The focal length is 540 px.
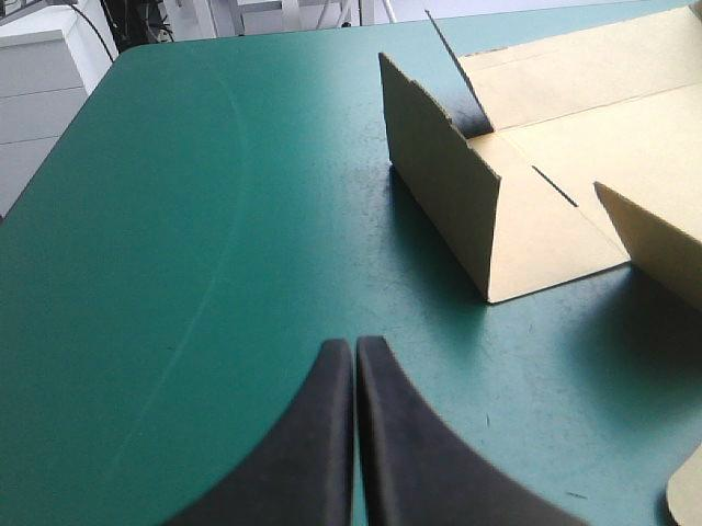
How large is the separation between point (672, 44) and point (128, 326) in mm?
557

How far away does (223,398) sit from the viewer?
306mm

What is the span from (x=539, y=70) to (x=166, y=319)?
0.41 metres

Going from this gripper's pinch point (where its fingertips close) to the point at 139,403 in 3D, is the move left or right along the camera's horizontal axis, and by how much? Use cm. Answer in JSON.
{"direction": "left", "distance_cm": 11.8}

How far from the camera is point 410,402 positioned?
0.09 meters

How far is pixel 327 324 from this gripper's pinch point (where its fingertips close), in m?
0.22

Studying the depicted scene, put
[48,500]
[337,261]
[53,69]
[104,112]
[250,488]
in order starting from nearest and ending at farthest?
[250,488], [48,500], [337,261], [104,112], [53,69]

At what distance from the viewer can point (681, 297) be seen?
1.097 feet

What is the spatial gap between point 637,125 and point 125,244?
44.3 cm

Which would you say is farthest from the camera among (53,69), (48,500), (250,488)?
(53,69)

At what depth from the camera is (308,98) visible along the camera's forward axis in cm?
57.5

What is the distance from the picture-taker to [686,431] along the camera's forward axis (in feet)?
0.90

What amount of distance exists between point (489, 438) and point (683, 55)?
1.514ft

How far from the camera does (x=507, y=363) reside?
310 millimetres

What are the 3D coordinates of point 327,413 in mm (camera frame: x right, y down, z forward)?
(-3, 28, 85)

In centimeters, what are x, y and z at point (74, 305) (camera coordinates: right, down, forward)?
(-18.4, 4.7, 37.0)

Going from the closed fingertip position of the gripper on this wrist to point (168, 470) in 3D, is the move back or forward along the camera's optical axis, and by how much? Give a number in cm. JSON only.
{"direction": "forward", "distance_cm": 15.7}

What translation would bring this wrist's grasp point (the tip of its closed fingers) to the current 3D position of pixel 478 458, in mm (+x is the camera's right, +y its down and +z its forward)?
(16, -2, -47)

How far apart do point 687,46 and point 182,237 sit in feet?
1.69

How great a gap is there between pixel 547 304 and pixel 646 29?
14.35 inches

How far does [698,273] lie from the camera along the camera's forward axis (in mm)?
296

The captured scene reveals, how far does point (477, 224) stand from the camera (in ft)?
1.06

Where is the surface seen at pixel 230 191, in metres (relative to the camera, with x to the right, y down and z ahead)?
(-0.097, -0.038, 0.457)

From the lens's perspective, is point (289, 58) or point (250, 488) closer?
point (250, 488)

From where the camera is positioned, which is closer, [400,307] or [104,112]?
[400,307]

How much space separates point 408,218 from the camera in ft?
1.35

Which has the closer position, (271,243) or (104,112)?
(271,243)
